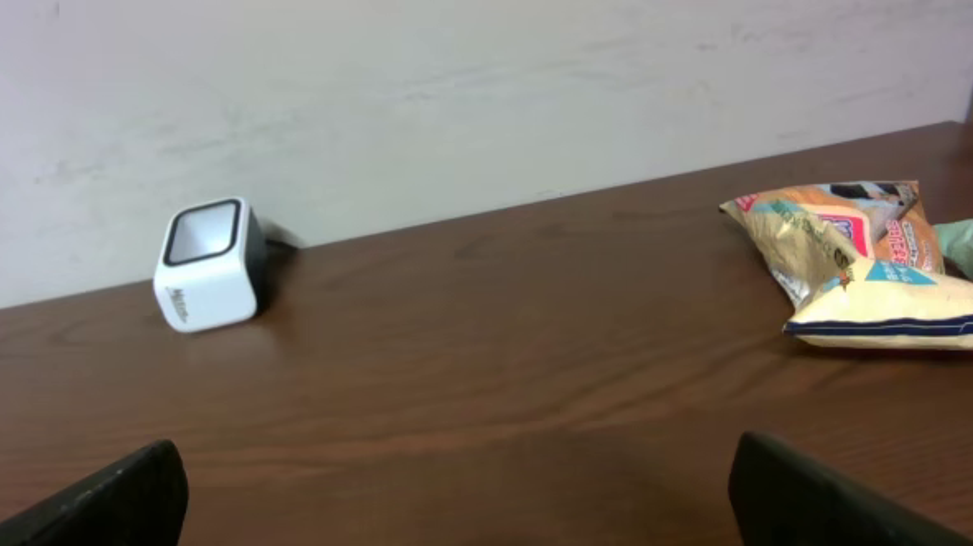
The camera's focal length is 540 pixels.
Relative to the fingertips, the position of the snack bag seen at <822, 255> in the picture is higher.
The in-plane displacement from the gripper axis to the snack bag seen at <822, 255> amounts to 24.0 cm right and 4.9 cm down.
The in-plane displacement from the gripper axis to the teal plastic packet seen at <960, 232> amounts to 34.0 cm right and 3.9 cm down.
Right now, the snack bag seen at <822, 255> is 35.1 cm from the gripper tips.
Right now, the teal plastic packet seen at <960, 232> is 43.6 cm from the gripper tips.
